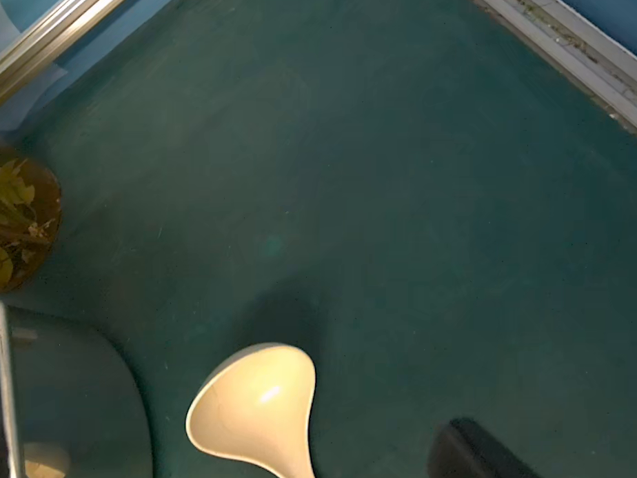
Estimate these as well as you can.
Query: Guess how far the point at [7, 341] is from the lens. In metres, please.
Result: 0.227 metres
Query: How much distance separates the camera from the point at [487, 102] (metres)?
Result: 0.383 metres
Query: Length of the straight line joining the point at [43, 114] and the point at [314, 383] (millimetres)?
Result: 458 millimetres
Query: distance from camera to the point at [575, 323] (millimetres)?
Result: 329 millimetres
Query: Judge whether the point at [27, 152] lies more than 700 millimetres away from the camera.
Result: no
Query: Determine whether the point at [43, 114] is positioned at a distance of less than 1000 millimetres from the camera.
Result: yes
